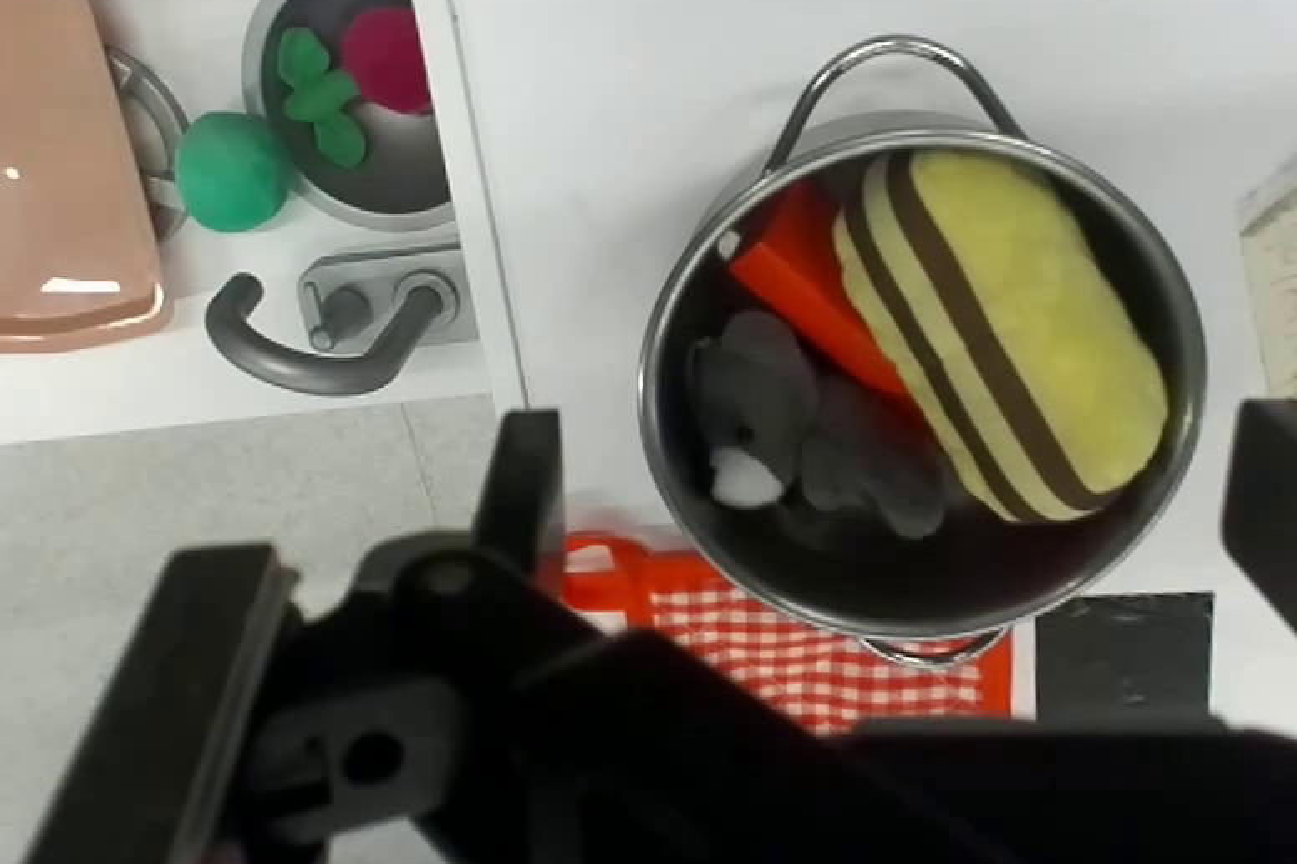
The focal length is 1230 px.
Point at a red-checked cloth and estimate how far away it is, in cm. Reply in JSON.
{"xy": [804, 667], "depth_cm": 34.8}
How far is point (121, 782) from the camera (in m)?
0.088
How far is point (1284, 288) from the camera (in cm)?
31.2
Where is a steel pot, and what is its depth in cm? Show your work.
Position in the image: (878, 587)
Edge pixels: (716, 206), (1123, 555)
Size in pixels = √((1123 − 716)² + (555 − 206)²) = 536 px
True size ≈ 12.2 cm
Distance from the camera = focal length × true size ÷ size in pixels = 1230 × 12.2 ÷ 536 = 28.0 cm
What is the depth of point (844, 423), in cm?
29.4
